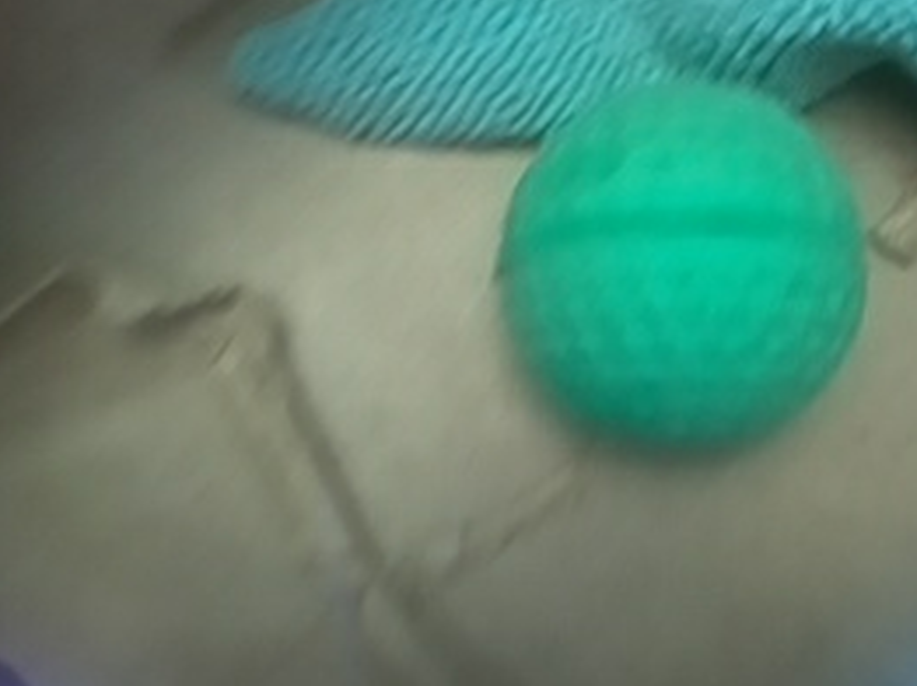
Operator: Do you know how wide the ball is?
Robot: In reality, the ball is 1.6 in wide.
